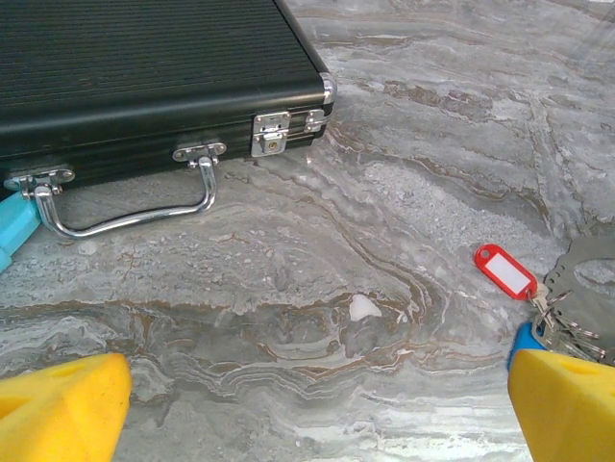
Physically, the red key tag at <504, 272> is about 52 mm in length.
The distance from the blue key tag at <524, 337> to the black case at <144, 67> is 309 mm.
